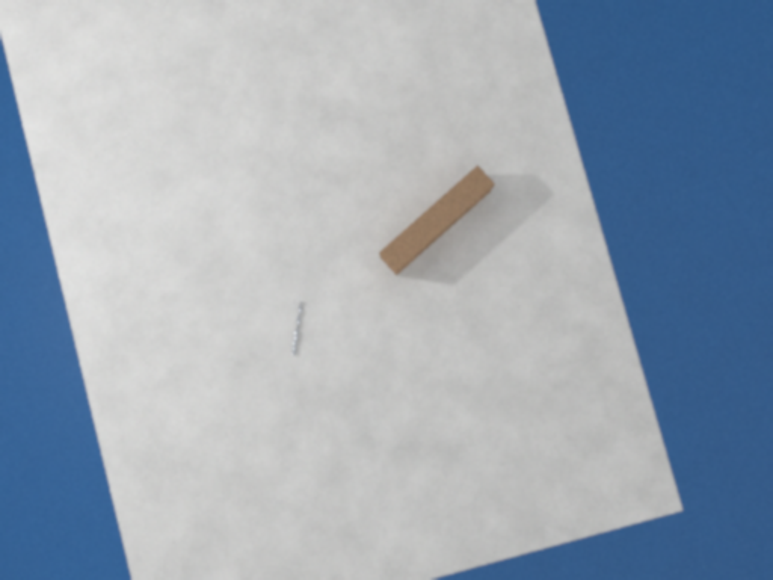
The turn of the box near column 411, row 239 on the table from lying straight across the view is 42 degrees.
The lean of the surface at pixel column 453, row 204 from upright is 89 degrees.
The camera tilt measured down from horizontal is 86 degrees.
